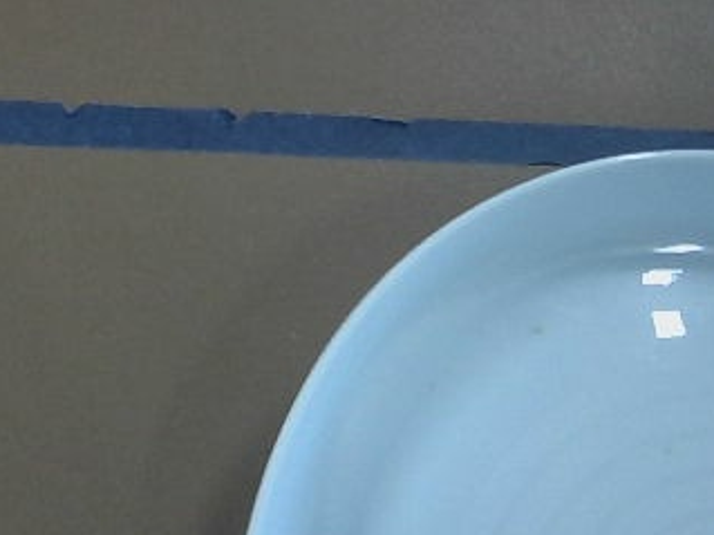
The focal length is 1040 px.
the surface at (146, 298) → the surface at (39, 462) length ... 34 millimeters
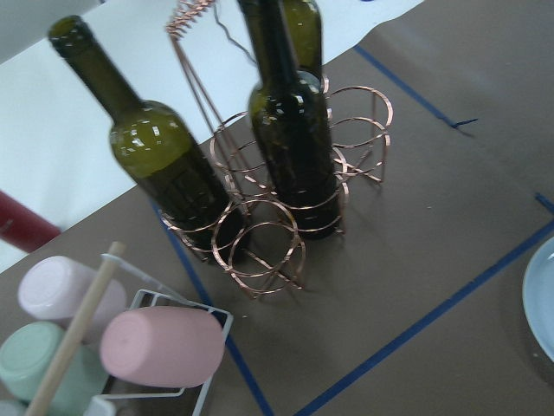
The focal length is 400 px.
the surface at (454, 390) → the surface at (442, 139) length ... 315 millimeters
